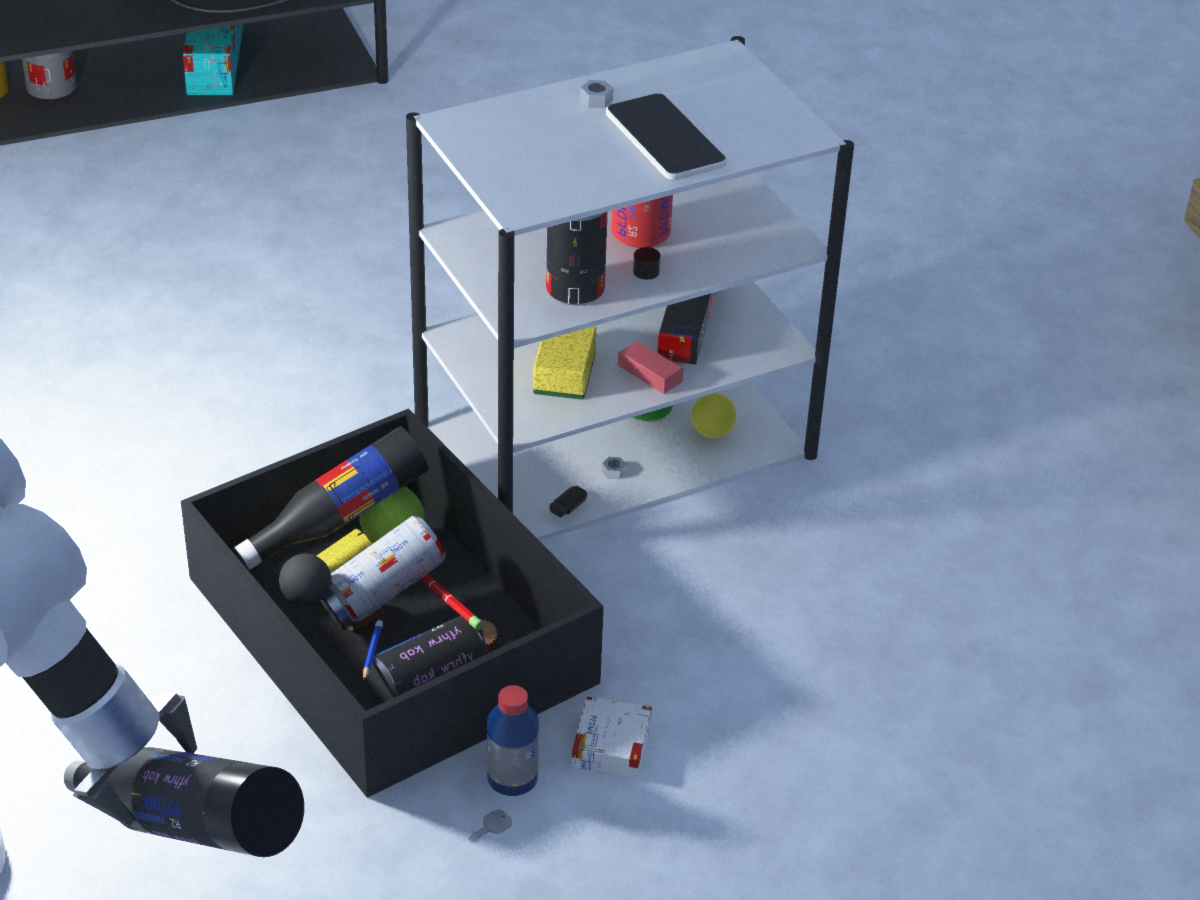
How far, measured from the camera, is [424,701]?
2.38 meters

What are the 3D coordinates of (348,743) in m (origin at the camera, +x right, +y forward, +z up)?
(-0.263, 2.395, -0.306)

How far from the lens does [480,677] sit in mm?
2408

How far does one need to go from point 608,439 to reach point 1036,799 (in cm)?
72.7

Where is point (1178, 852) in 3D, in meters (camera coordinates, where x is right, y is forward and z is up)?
(0.602, 2.385, -0.419)

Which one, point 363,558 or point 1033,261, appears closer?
point 363,558

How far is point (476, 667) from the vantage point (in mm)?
2395

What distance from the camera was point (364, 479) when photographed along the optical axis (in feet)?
8.41

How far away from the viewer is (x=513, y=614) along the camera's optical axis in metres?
2.62

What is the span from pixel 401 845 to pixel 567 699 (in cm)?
26.9

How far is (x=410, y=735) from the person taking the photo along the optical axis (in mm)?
2393

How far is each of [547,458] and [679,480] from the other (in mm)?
166

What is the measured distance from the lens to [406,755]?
2408 millimetres

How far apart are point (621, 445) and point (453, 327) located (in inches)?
10.21

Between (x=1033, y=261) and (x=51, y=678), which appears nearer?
(x=51, y=678)

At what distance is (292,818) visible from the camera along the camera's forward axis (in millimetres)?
1948

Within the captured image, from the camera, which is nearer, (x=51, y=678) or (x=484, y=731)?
(x=51, y=678)
